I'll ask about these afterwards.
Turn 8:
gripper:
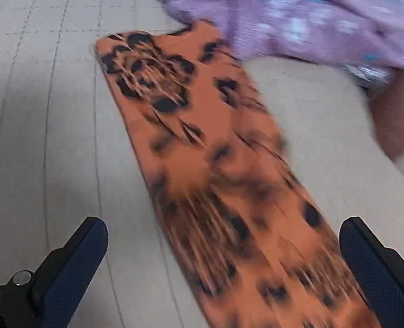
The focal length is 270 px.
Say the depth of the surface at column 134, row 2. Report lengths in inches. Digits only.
8.8

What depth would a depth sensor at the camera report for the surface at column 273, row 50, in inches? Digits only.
10.5

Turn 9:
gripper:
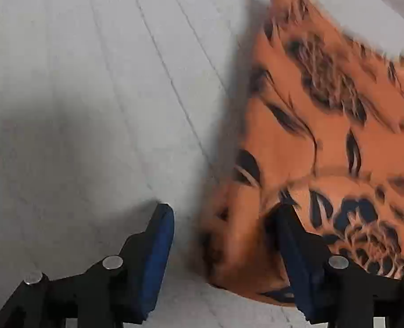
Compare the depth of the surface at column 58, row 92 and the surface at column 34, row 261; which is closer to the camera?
surface at column 34, row 261

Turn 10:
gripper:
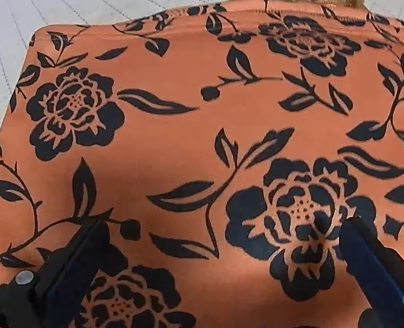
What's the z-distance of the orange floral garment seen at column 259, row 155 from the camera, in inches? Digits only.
5.5

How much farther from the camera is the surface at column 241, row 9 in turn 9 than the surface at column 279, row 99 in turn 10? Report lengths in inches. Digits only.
2.4

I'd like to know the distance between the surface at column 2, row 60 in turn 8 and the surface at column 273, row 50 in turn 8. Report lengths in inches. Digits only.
10.2

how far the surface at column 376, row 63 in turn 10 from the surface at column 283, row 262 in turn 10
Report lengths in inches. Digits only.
6.3

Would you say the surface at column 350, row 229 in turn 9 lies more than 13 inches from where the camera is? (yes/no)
no

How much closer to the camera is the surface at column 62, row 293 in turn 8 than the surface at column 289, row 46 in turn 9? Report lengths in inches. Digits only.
4.1

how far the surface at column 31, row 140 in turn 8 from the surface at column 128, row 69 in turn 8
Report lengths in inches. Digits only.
3.5

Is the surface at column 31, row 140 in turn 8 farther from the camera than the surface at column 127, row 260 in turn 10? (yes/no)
yes

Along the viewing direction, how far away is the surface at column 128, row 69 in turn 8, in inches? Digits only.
7.5

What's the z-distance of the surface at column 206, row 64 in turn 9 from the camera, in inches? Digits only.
6.9

